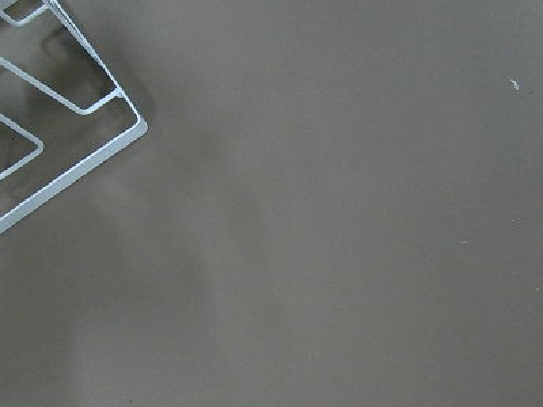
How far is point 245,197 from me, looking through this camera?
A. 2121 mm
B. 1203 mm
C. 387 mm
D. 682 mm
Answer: C.
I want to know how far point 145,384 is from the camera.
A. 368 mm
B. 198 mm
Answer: A.
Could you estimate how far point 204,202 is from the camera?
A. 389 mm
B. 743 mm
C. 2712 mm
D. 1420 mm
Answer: A.
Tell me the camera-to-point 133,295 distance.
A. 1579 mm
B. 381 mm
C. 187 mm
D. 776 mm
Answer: B.
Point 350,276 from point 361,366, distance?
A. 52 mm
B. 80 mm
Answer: A.
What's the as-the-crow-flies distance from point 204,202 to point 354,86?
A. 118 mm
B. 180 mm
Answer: A.
